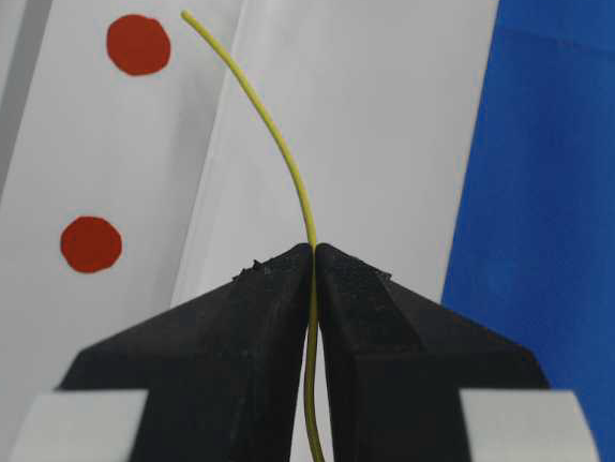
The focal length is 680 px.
pixel (x=381, y=138)/pixel (x=426, y=354) closer to camera: pixel (x=426, y=354)
pixel (x=444, y=62) depth from viewpoint: 8.9 inches
pixel (x=154, y=154) / pixel (x=135, y=192) distance: 0.5 inches
nearer the camera, pixel (x=181, y=357) or pixel (x=135, y=192): pixel (x=181, y=357)
depth of pixel (x=154, y=154): 7.7 inches
camera-to-pixel (x=260, y=18) distance: 8.1 inches
measured distance pixel (x=181, y=357) to pixel (x=444, y=62): 7.0 inches
range pixel (x=260, y=18) to pixel (x=426, y=354): 6.1 inches
